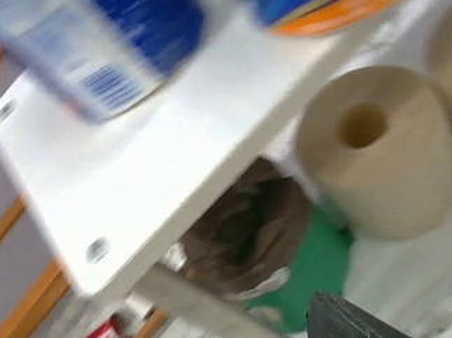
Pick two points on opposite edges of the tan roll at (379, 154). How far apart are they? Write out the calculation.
Physical span ≈ 10.2 cm
Edges: (319, 185), (448, 121)
Span in the image = √((448 − 319)² + (185 − 121)²) = 144 px
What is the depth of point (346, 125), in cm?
43.8
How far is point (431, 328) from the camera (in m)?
0.499
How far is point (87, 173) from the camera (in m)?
0.303
